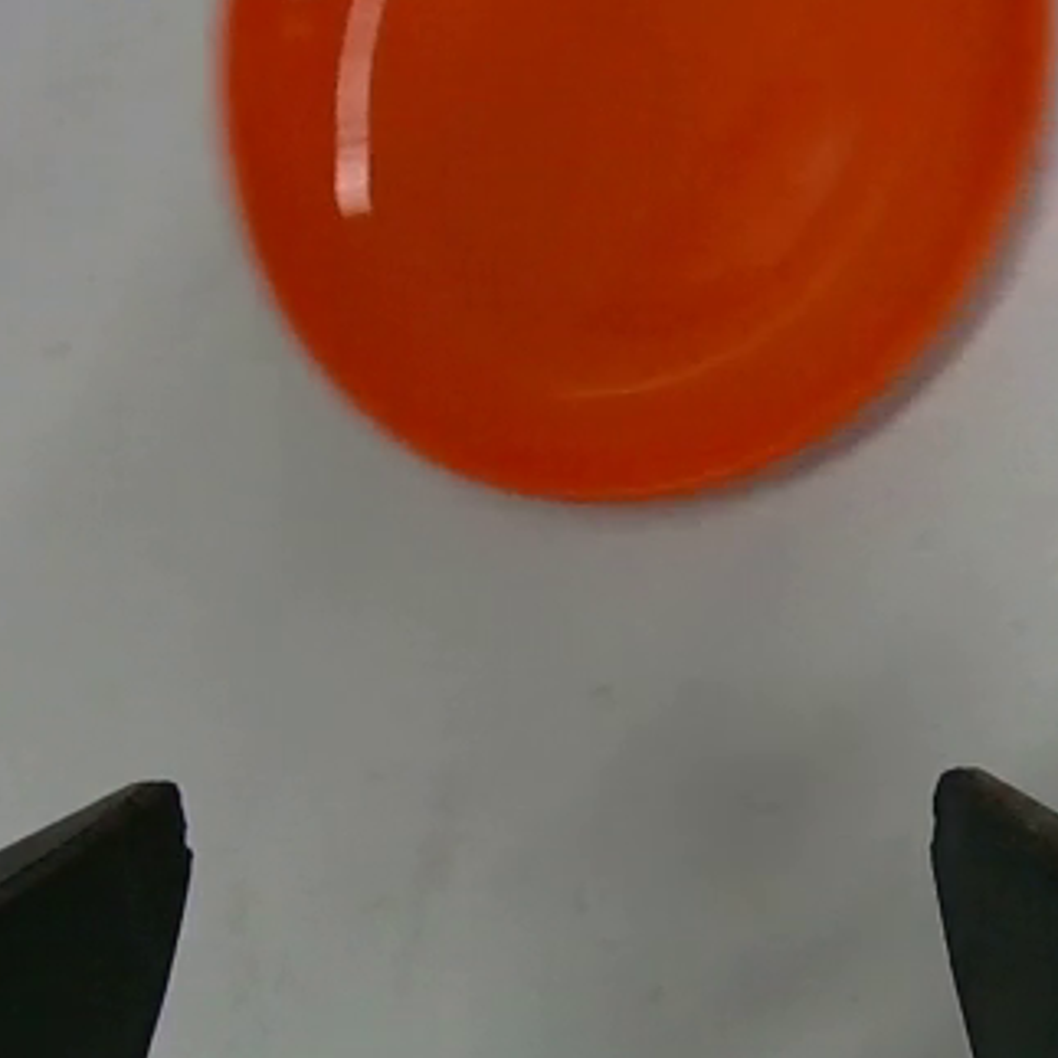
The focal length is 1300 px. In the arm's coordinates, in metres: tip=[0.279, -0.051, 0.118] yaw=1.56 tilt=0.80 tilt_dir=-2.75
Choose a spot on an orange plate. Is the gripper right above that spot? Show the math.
Orange plate: pixel (637, 135)
Spot straight below the gripper: (773, 664)
Error right in the picture ≈ -0.023 m
Error up in the picture ≈ 0.094 m
Picture right, in the arm's axes = (cos(yaw), sin(yaw)) = (cos(1.56), sin(1.56)) = (0.011, 1.000)
Picture up, in the arm's axes = (-sin(yaw), cos(yaw)) = (-1.000, 0.011)
Move = error right * picture right + error up * picture up = -0.023 * (0.011, 1.000) + 0.094 * (-1.000, 0.011) = (-0.094, -0.022) m
Goal = tip + move = (0.279, -0.051) + (-0.094, -0.022) = (0.185, -0.073) m
Length of the move = sqrt((-0.094)^2 + (-0.022)^2) = 0.097 m
Lined up (within 0.02 m)? 0.097 >= 0.02, so no
